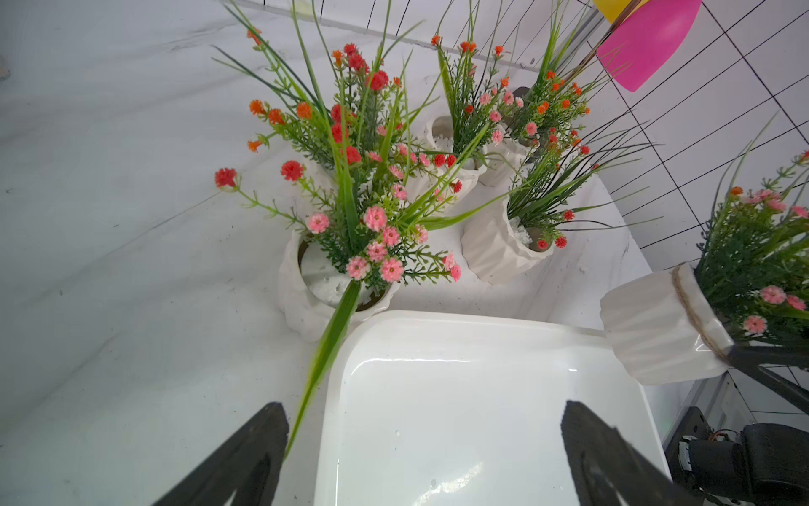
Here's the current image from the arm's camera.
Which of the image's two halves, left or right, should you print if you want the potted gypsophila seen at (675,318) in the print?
Right.
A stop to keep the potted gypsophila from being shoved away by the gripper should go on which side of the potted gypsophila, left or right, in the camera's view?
Right.
